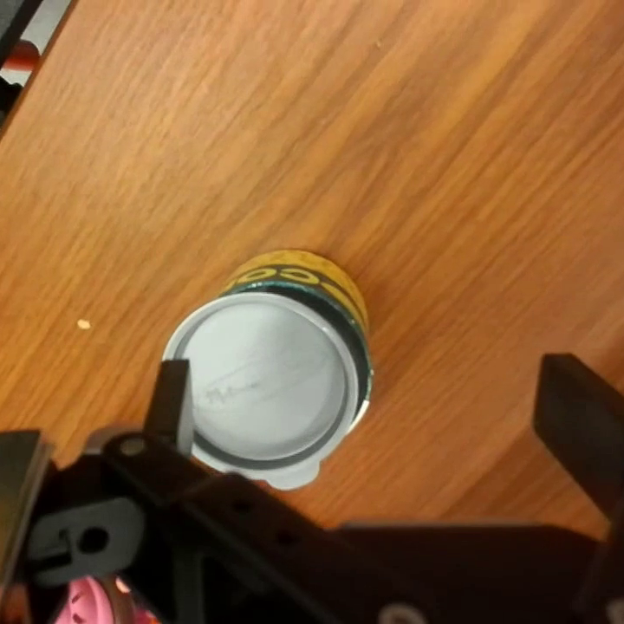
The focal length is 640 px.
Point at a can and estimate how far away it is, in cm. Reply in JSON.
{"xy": [274, 341], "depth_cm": 21.2}
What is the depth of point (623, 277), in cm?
24.0
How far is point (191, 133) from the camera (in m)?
0.252
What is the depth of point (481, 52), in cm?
22.6
